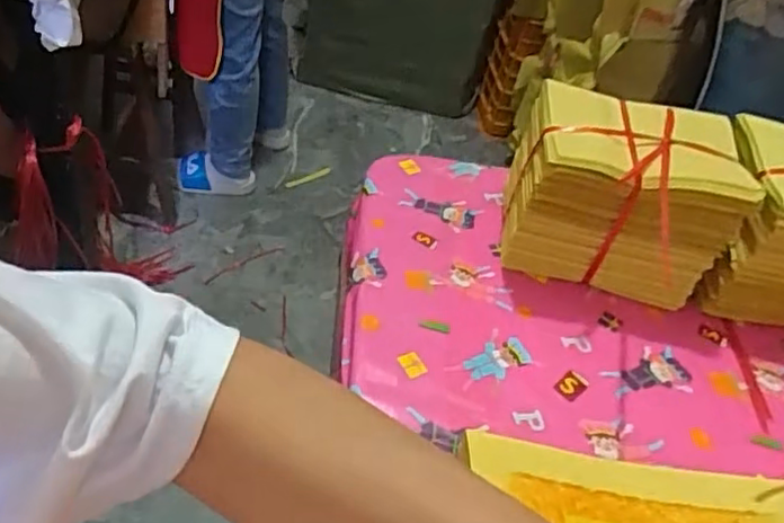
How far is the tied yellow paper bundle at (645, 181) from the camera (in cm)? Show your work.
Endpoints: (516, 147), (757, 206)
Physical size ≈ 22.5 cm
Size in pixels = √((757 - 516)² + (206 - 147)²) = 248 px
Focal length ≈ 700 px
Depth = focal length × physical size / size in pixels = 700 × 22.5 / 248 = 63.5 cm
